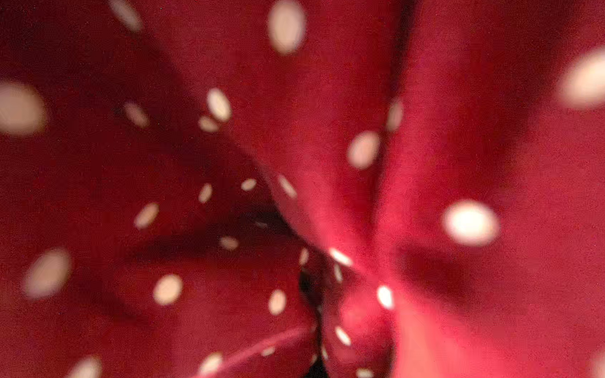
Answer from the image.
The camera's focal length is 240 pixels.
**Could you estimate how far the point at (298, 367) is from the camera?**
6.4 centimeters

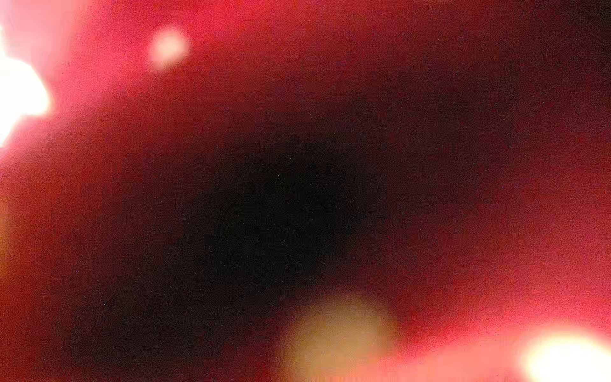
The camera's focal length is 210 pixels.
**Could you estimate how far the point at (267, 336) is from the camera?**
1.4 centimeters

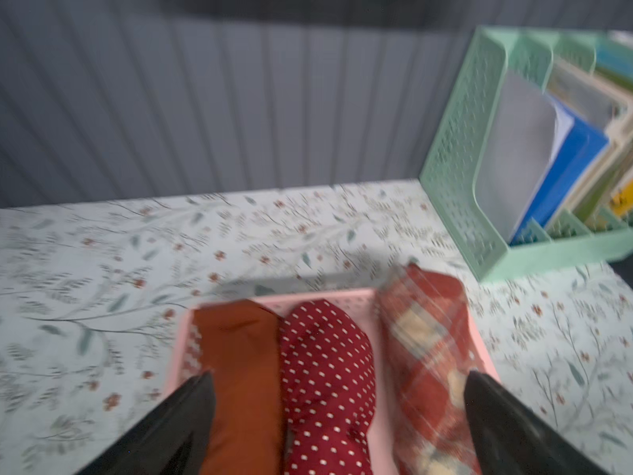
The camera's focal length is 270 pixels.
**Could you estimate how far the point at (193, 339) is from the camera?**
30.7 centimeters

